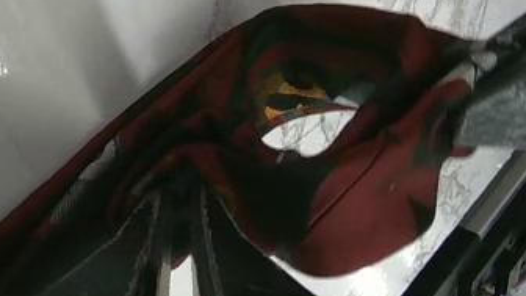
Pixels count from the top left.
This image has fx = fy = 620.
<question>Tell me the distance between the camera and the red fabric at (334, 212).</question>
<answer>Somewhere near 5.0 inches.</answer>
<question>How far laterally do the gripper fingers have to travel to be aligned with the red fabric at (334, 212)?</question>
<answer>Something like 1.3 inches right.</answer>
